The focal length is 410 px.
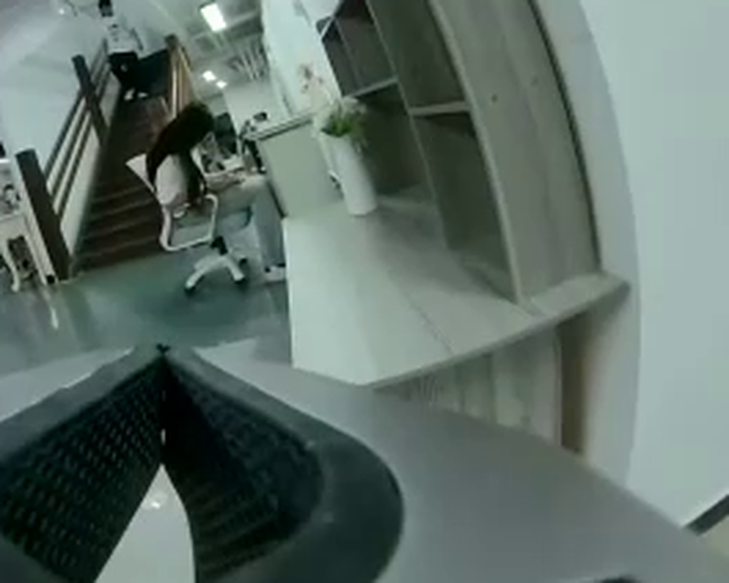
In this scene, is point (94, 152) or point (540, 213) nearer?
point (540, 213)

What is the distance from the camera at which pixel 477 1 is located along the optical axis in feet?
1.58

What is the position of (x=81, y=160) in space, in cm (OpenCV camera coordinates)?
(-233.3, -100.3, 284.3)

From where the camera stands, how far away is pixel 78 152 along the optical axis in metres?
2.78

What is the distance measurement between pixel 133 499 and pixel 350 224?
1.13m

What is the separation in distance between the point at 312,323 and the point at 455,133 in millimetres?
432

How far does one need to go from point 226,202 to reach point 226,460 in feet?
6.65

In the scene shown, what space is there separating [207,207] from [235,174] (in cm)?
25.4

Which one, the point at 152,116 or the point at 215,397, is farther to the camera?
the point at 152,116

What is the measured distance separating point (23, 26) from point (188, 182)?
9.118 feet

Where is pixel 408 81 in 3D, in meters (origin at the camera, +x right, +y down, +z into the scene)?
(0.102, -0.370, 0.738)

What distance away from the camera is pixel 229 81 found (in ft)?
12.05

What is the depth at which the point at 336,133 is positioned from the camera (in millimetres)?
1158

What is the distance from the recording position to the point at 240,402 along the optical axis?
8.9 cm

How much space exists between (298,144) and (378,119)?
75.2 cm

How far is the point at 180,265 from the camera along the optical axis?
2731 mm

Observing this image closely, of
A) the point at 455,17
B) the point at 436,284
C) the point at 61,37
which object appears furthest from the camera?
the point at 61,37

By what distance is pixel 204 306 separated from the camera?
6.569 feet

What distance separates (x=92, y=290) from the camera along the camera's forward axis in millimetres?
2621

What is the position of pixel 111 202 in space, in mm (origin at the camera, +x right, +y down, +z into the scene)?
(-2105, -671, 3071)

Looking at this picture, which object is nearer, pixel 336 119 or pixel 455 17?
pixel 455 17

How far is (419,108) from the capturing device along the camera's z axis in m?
0.72

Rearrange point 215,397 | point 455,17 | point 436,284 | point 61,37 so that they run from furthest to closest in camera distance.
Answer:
point 61,37, point 436,284, point 455,17, point 215,397
